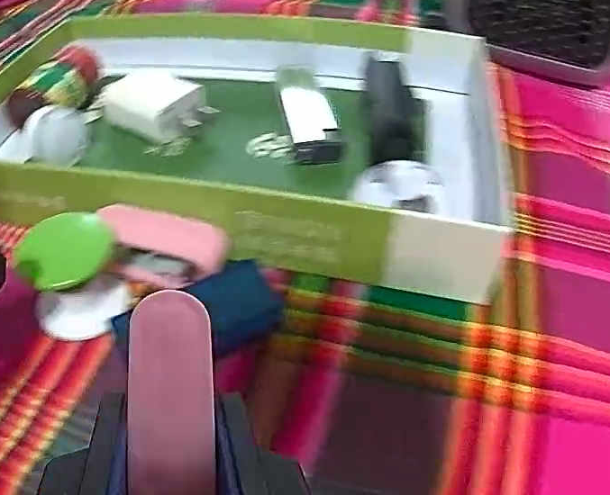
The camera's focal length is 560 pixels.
quick q: the flat pink stick at <168, 369> under 200 millimetres from the cam?
Answer:
Yes.
Where along the depth axis is point <320, 128>, counting from the camera? (Unit: mm) No need to be exact. Just the number.
Answer:
240
How far away does point <33, 454> sit from the point where this was shot? (Unit: mm) No need to be exact. Just the number.
Answer:
142
